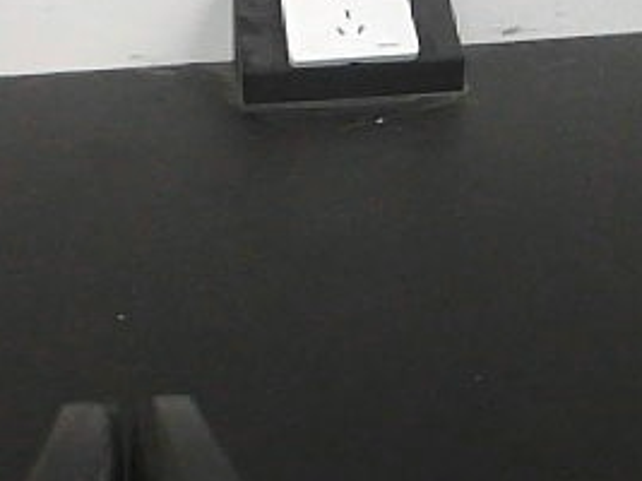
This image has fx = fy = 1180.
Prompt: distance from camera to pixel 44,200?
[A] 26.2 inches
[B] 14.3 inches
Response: [A]

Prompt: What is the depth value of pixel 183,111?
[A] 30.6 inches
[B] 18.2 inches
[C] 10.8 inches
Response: [A]

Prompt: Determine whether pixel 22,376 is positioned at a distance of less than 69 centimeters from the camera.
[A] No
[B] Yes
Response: [B]

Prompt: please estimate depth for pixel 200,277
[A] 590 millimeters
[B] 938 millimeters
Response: [A]

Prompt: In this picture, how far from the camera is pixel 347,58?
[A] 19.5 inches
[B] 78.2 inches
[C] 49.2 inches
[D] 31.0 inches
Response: [D]

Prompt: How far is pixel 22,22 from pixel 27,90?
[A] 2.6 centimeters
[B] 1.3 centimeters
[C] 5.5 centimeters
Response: [C]

